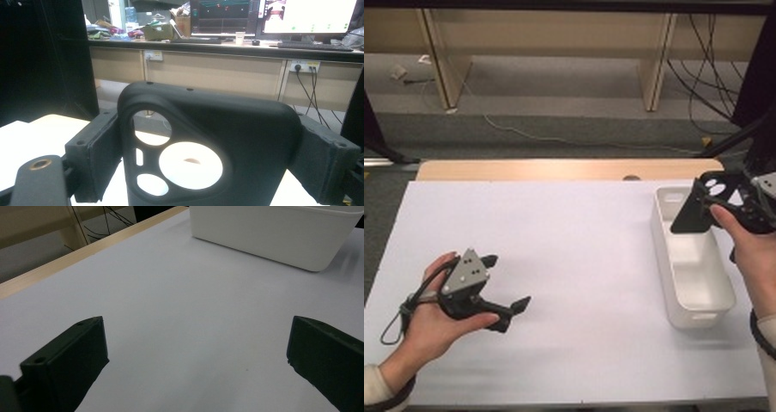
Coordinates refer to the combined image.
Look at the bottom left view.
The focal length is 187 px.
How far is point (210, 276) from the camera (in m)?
0.31
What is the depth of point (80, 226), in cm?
145.1
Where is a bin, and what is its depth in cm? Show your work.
Location: (276, 231)
Endpoints: (200, 239), (346, 239)
Apparent size = 346 - 200 = 146 px
Physical size ~ 24.1 cm
Depth = focal length * physical size / apparent size = 187 * 24.1 / 146 = 30.9 cm
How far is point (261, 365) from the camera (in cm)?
19.8
